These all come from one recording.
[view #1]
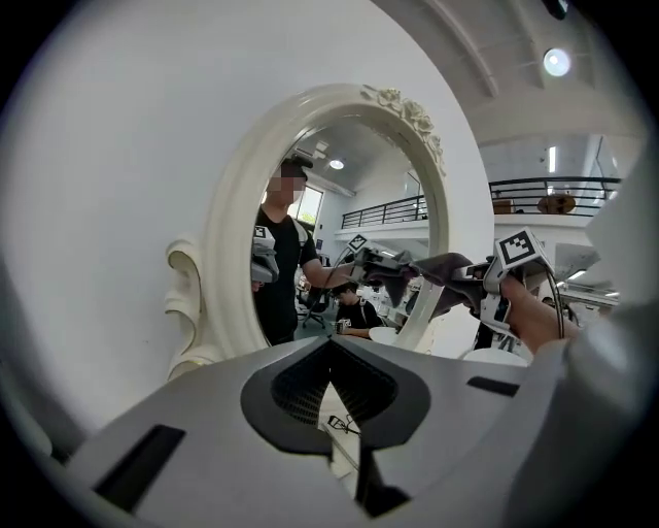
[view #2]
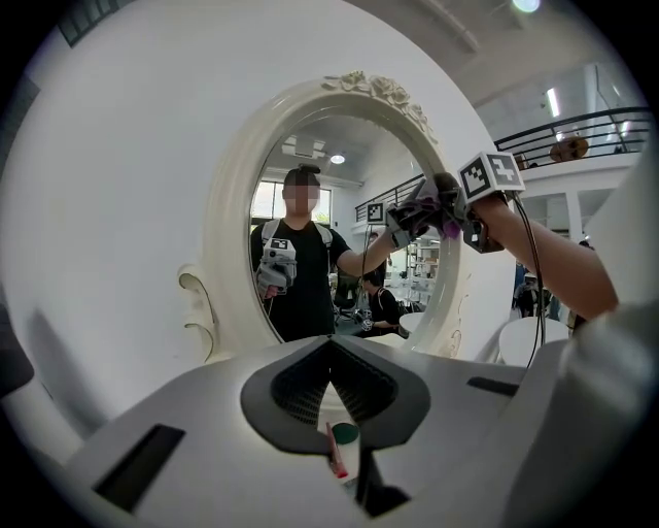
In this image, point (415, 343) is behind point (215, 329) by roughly 165 mm.
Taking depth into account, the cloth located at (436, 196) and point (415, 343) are 356 mm apart.
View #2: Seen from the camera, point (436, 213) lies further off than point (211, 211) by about 186 mm.
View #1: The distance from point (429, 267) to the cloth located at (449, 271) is 49 mm.
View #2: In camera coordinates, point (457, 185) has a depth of 272 mm.
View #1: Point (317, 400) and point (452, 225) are 500 mm apart.
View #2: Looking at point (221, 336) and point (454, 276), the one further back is point (454, 276).
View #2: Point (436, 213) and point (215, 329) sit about 489 mm from each other.
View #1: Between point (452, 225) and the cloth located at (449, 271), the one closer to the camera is the cloth located at (449, 271).
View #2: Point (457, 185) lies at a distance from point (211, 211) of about 460 mm.
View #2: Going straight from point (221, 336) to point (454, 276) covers 487 mm.
